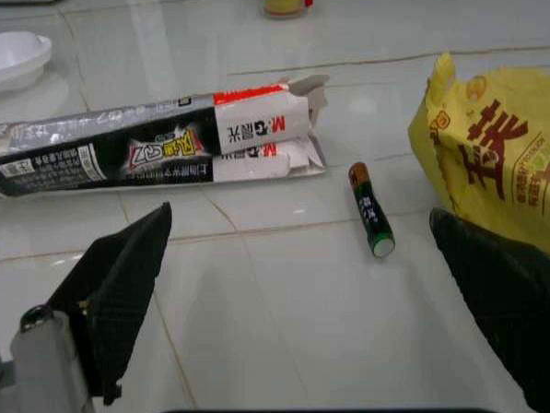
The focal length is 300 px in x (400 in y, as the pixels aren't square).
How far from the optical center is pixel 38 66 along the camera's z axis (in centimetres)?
26.8

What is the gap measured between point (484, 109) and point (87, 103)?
0.271m

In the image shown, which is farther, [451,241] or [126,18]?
[126,18]

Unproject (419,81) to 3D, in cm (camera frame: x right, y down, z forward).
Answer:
(11.1, -7.2, 23.2)

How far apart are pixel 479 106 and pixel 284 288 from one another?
0.100 meters

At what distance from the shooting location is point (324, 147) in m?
0.184

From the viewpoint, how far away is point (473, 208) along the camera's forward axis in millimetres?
123

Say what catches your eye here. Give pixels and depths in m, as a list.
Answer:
- carton (152, 148): 0.152 m
- small battery (370, 220): 0.132 m
- yellow wrapper (492, 171): 0.114 m

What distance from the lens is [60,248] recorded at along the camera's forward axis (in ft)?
0.478

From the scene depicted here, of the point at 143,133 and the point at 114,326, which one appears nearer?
the point at 114,326

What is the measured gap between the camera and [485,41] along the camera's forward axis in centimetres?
27.5

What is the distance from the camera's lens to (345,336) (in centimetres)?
11.2

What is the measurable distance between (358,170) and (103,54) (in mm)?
291

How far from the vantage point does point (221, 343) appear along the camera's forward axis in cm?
11.2

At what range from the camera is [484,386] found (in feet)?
0.324

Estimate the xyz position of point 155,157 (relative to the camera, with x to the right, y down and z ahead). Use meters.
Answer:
(-0.062, -0.019, 0.153)
